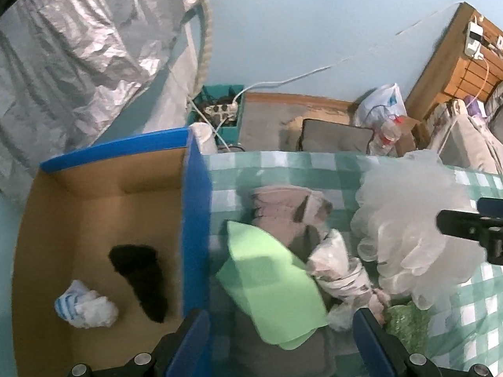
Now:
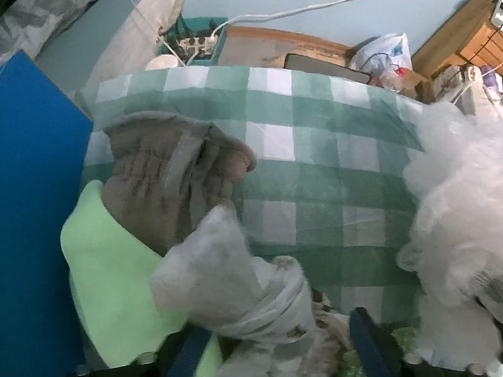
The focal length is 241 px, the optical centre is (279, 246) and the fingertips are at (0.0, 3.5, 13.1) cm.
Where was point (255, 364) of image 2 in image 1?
[344, 312]
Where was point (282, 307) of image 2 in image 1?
[361, 271]
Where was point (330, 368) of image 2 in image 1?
[381, 319]
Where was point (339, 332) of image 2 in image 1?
[382, 297]
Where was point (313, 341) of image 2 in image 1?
[371, 298]
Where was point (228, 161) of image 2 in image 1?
[322, 210]
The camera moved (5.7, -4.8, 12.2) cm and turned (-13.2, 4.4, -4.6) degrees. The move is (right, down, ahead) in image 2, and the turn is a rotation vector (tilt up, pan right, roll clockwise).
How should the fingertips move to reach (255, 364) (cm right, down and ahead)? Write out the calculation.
Same point in image 1: (344, 312)
Lens distortion: significant, but it mostly cancels in the depth
Without the rotation = (344, 312) rotated by (13.2, -4.4, 4.6) degrees = (319, 258)
Disparity in y = 258 - 364 = -106 px
Pixels from centre = 258 - 246 = 12 px
Depth = (focal length · move down - pixels from centre · move ahead) / disparity = (241 · (-4.8) - 12 · 12.2) / (-106) = (-1156.8 - 146.4) / (-106) = -1303.2 / (-106) = 12.3 cm
Right of the camera ≈ -1.3 cm
Down from the camera ≈ 6.5 cm
From the fingertips = (right, down, depth) - fingertips = (-1.3, 6.5, 12.3) - (0.0, 3.5, 13.1) = (-1.3, 3.0, -0.8) cm
Between the fingers? no
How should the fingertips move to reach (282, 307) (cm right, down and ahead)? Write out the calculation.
Same point in image 1: (361, 271)
Lens distortion: small
Without the rotation = (361, 271) rotated by (13.2, -4.4, 4.6) degrees = (341, 221)
Disparity in y = 221 - 307 = -86 px
Pixels from centre = 221 - 246 = -25 px
Depth = (focal length · move down - pixels from centre · move ahead) / disparity = (241 · (-4.8) - (-25) · 12.2) / (-86) = (-1156.8 - (-305)) / (-86) = -851.8 / (-86) = 9.9 cm
Right of the camera = (x - centre x) · depth / focal length = (282 - 279) · 9.9 / 241 = 0.1 cm
Down from the camera = (y - centre y) · depth / focal length = (307 - 246) · 9.9 / 241 = 2.5 cm
From the fingertips = (right, down, depth) - fingertips = (0.1, 2.5, 9.9) - (0.0, 3.5, 13.1) = (0.1, -1.0, -3.2) cm
Between the fingers? maybe
